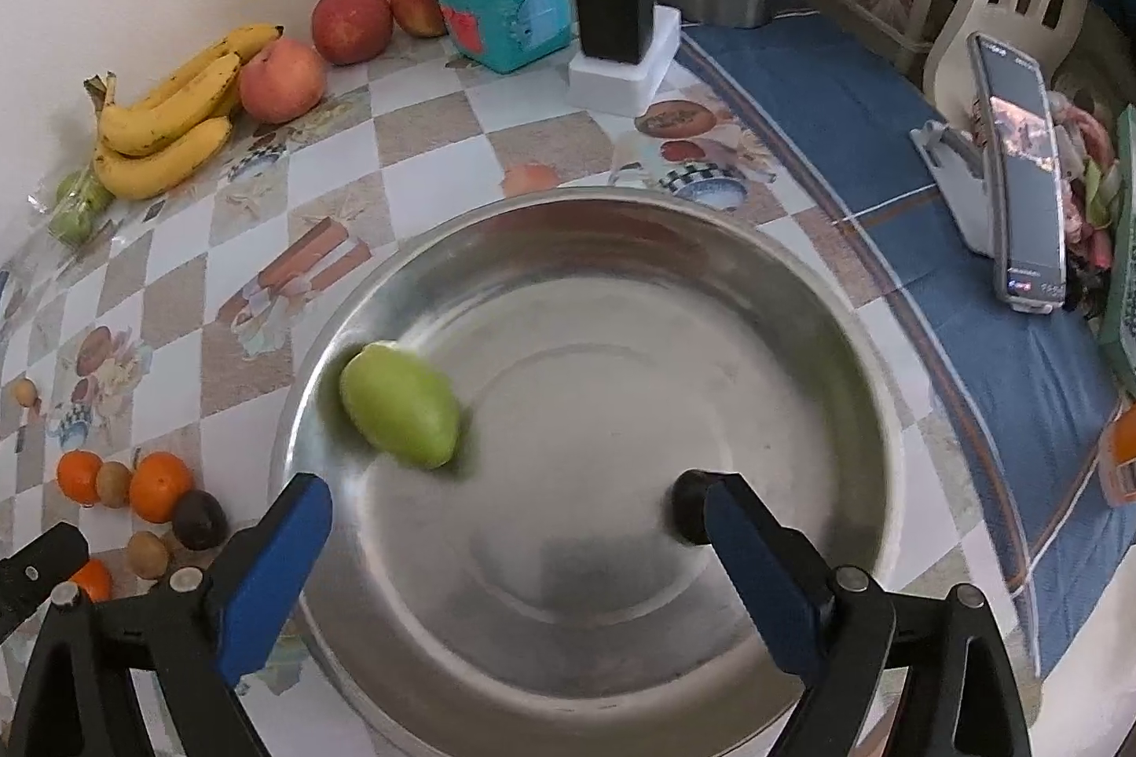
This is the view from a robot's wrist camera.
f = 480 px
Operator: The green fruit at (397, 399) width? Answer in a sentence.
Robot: From the image, the width of the green fruit at (397, 399) is estimated at 49 mm.
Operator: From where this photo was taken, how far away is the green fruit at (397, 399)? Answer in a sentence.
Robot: From the viewpoint of this photo, the green fruit at (397, 399) is 161 mm away.
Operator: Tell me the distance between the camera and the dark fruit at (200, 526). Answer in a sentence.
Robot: The camera is separated from the dark fruit at (200, 526) by 170 mm.
